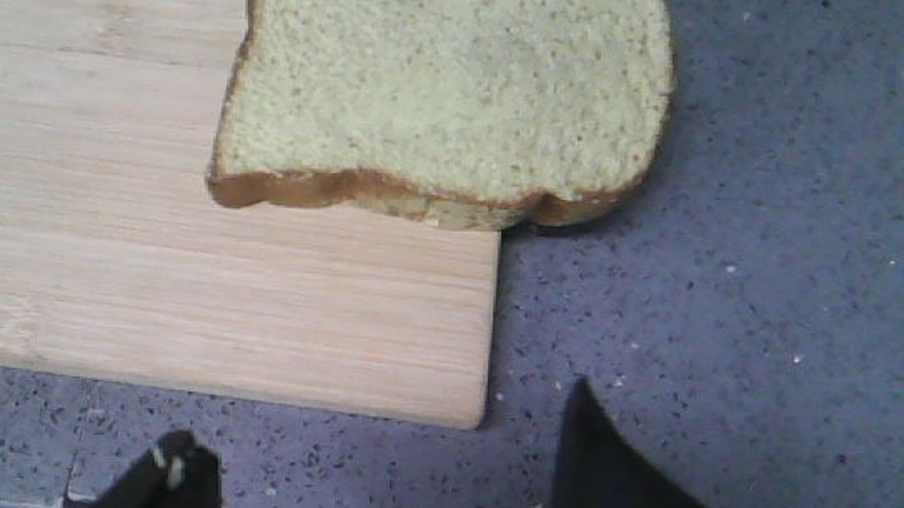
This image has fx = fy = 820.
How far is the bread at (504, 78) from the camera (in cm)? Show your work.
Physical size: about 13.9 cm
Edge pixels: (242, 47), (669, 98)
Size in the image = sqrt((669 - 242)^2 + (98 - 47)^2) = 430 px
Depth = focal length * physical size / size in the image = 820 * 13.9 / 430 = 26.5 cm
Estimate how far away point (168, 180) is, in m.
0.272
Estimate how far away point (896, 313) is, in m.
0.268
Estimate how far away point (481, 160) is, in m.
0.254
